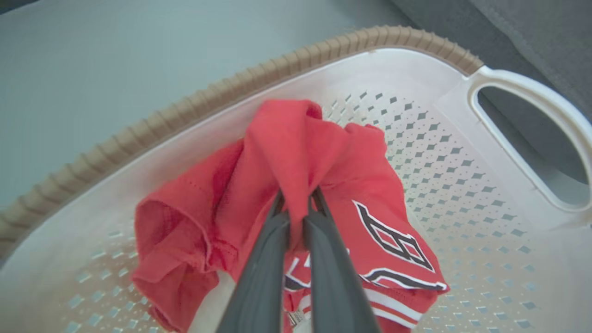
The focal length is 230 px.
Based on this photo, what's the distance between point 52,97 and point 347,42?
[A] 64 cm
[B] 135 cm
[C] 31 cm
[C] 31 cm
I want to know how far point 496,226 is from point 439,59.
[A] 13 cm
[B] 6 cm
[A] 13 cm
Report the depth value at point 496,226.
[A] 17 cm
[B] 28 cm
[A] 17 cm
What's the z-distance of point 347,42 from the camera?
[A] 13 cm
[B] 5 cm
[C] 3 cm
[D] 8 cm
[A] 13 cm
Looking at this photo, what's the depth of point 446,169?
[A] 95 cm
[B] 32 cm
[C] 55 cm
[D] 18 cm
[D] 18 cm
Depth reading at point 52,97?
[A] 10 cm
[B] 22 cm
[B] 22 cm
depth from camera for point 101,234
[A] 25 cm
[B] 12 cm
[B] 12 cm
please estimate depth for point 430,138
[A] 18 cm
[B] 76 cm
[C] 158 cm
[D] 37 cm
[A] 18 cm
